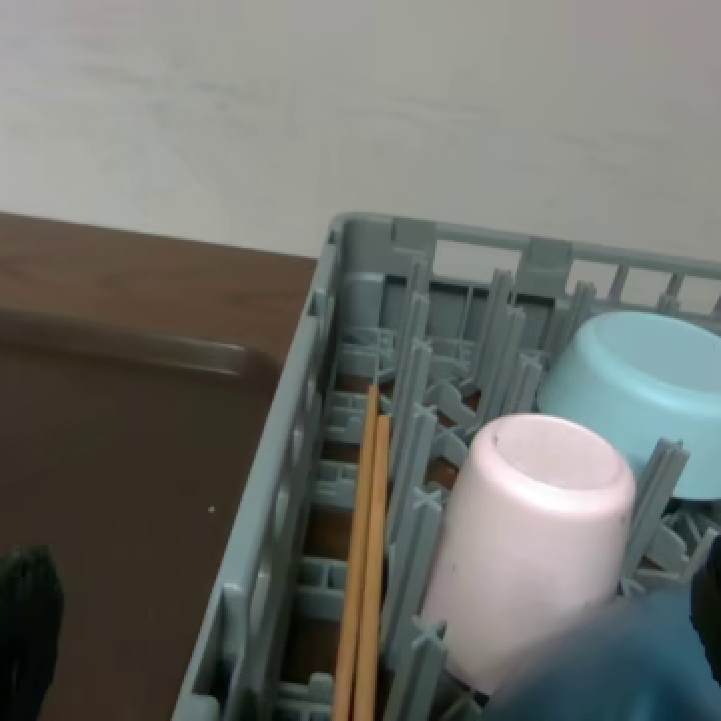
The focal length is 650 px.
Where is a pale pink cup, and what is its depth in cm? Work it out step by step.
Location: (525, 569)
Edges: (440, 536), (618, 577)
Size in pixels = √((618 - 440)² + (577 - 536)²) = 183 px
Physical size ≈ 6.0 cm
Depth = focal length × physical size / size in pixels = 650 × 6.0 / 183 = 21.3 cm
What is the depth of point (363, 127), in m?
0.562
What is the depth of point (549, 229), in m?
0.594
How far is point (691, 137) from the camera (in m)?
0.545
